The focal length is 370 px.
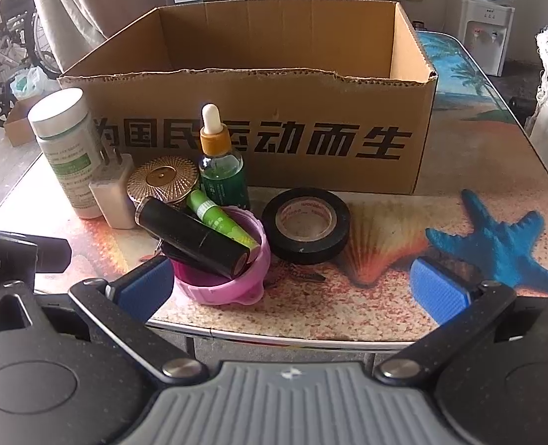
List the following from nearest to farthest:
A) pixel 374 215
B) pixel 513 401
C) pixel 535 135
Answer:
pixel 513 401 < pixel 374 215 < pixel 535 135

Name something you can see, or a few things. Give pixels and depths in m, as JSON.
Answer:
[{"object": "pink bowl", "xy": [233, 286], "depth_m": 0.235}, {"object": "black tape roll", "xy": [305, 225], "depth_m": 0.288}, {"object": "small green tube", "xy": [219, 223], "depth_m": 0.253}, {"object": "green dropper bottle", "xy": [223, 168], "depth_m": 0.266}, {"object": "gold-lidded jar", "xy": [162, 180], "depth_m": 0.278}, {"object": "black tube", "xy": [192, 237], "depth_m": 0.231}]

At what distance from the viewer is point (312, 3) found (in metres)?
0.389

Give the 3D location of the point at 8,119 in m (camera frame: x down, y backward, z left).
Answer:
(-0.392, -1.244, 1.138)

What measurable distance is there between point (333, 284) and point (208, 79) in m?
0.172

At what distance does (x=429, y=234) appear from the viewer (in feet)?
0.917

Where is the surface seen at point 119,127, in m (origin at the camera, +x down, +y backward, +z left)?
(-0.081, -0.303, 0.138)

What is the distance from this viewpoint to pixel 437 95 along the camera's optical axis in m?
0.426

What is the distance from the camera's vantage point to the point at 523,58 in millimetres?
1487

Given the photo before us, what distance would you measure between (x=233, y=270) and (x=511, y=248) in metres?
0.218

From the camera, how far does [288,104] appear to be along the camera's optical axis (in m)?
0.259

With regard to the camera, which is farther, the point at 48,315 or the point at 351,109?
the point at 351,109

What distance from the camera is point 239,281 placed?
234 mm

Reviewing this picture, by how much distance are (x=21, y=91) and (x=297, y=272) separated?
69.47 inches

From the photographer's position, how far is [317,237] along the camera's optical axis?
0.271m

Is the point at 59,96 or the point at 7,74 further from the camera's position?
the point at 7,74

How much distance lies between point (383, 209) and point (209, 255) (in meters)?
0.154

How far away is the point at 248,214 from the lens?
0.883ft
